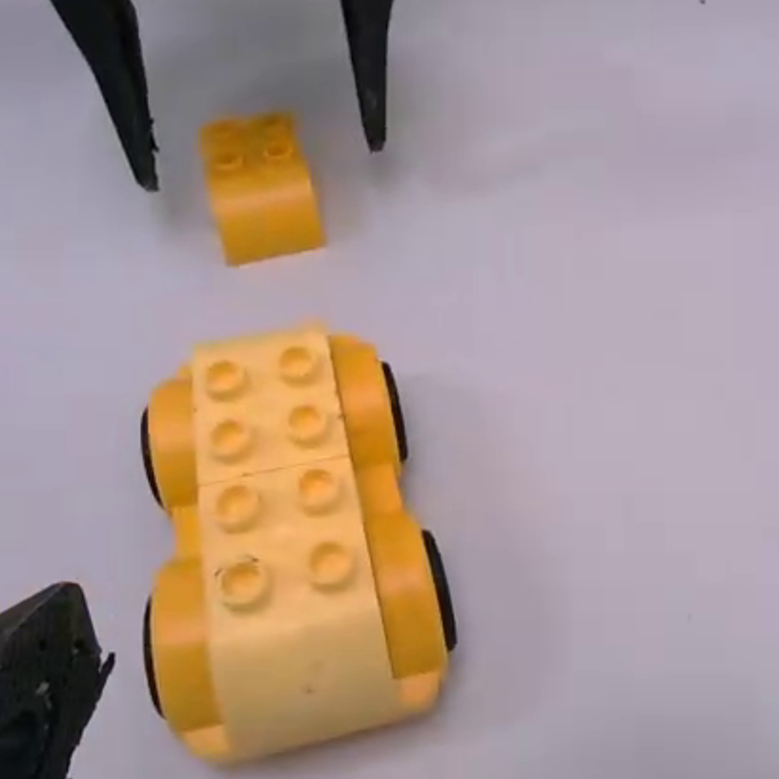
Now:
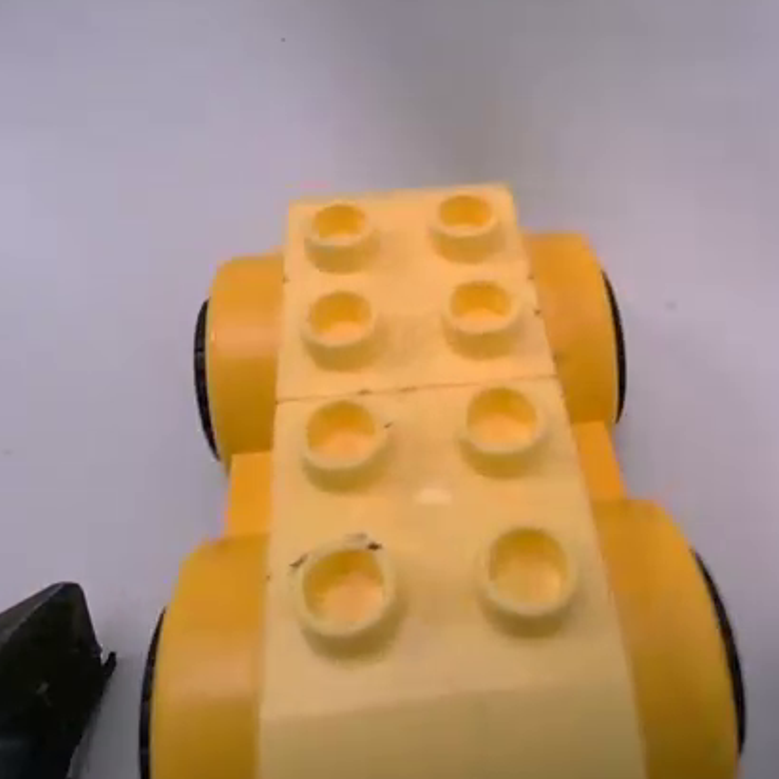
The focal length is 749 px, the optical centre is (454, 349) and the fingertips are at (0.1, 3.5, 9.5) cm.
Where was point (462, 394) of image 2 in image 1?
[296, 472]
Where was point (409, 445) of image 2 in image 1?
[269, 504]
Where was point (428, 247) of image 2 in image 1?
[275, 383]
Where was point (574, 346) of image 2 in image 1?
[366, 422]
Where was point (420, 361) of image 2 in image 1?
[274, 453]
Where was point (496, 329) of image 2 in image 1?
[314, 434]
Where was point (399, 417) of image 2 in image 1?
[264, 488]
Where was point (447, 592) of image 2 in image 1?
[292, 577]
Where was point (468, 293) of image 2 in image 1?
[298, 412]
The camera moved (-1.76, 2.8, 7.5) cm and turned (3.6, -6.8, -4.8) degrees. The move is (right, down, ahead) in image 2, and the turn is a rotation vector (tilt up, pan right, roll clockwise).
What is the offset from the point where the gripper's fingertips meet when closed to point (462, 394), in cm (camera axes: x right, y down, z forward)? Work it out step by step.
Match in image 1: (296, 472)
Lens distortion: small
Corrected for the turn = (296, 472) rotated by (-3.6, 6.8, 4.8) degrees = (374, 508)
Shift in y = 508 − 394 = 114 px
Pixels from centre = 508 − 349 = 159 px
Depth = (focal length × move down − pixels from centre × move ahead) / shift = (749 × 2.8 − 159 × 7.5) / 114 = (2097.2 − 1192.5) / 114 = 904.7 / 114 = 7.9 cm
Right of the camera = (x − centre x) × depth / focal length = (462 − 454) × 7.9 / 749 = 0.1 cm
Down from the camera = (y − centre y) × depth / focal length = (394 − 349) × 7.9 / 749 = 0.5 cm
Offset = (right, down, depth) − fingertips = (0.1, 0.5, 7.9) − (0.1, 3.5, 9.5) = (0.0, -3.0, -1.6) cm
Between the fingers? no
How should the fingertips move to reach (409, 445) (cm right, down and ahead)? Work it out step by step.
Match in image 1: (269, 504)
Lens distortion: small
Corrected for the turn = (269, 504) rotated by (-3.6, 6.8, 4.8) degrees = (345, 537)
Shift in y = 537 − 445 = 92 px
Pixels from centre = 537 − 349 = 188 px
Depth = (focal length × move down − pixels from centre × move ahead) / shift = (749 × 2.8 − 188 × 7.5) / 92 = (2097.2 − 1410) / 92 = 687.2 / 92 = 7.5 cm
Right of the camera = (x − centre x) × depth / focal length = (409 − 454) × 7.5 / 749 = -0.5 cm
Down from the camera = (y − centre y) × depth / focal length = (445 − 349) × 7.5 / 749 = 1.0 cm
Offset = (right, down, depth) − fingertips = (-0.5, 1.0, 7.5) − (0.1, 3.5, 9.5) = (-0.6, -2.5, -2.0) cm
Between the fingers? no
